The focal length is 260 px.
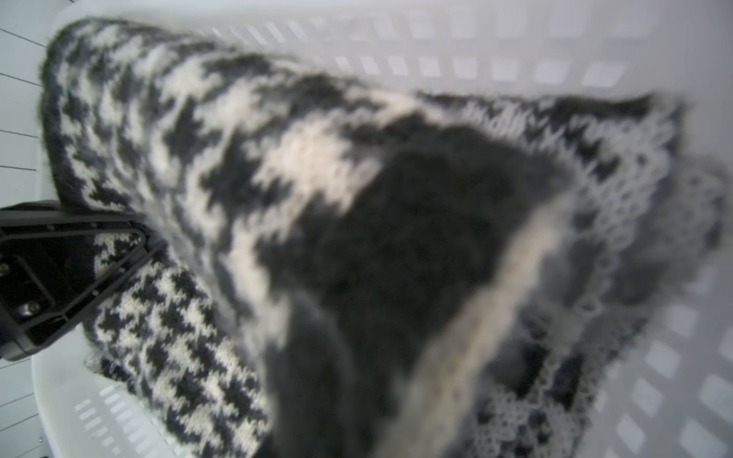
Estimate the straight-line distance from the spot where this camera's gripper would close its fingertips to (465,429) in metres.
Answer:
0.039

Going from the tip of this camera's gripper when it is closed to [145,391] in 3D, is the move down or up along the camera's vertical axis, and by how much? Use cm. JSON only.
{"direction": "down", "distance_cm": 5.2}

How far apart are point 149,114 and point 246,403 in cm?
14.5

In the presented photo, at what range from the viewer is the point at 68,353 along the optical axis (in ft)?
0.679

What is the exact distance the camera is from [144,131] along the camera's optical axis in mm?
83

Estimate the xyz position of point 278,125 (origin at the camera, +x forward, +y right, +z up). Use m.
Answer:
(0.066, -0.021, 0.025)

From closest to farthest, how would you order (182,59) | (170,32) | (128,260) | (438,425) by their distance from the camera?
(438,425), (182,59), (170,32), (128,260)

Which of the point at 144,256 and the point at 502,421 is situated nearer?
the point at 502,421

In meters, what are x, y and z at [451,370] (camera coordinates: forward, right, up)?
(0.060, 0.021, -0.031)

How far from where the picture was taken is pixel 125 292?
17.1 centimetres

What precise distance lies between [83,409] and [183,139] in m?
0.237

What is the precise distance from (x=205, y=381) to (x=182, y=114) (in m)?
0.150

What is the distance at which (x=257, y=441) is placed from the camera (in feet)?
0.227

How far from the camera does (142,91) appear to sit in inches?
3.36

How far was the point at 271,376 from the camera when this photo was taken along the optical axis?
72 mm

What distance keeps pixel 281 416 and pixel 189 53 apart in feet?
0.348

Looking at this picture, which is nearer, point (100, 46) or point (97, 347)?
point (100, 46)

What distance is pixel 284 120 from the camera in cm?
6.6

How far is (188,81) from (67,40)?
0.339ft

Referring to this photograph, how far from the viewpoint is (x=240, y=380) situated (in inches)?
5.98

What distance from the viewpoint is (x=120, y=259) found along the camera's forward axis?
0.151 m

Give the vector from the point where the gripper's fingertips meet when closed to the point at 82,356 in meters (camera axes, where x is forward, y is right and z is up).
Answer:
(0.117, -0.230, -0.048)

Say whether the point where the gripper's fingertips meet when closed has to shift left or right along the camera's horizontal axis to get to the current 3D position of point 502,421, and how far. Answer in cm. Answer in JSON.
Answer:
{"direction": "right", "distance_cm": 4.8}

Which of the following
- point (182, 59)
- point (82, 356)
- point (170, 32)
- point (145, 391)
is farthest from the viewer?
point (82, 356)

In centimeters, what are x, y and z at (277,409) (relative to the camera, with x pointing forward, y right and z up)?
(6.8, -2.2, -4.5)

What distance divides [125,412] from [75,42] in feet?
0.728

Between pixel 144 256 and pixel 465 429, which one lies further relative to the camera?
pixel 144 256
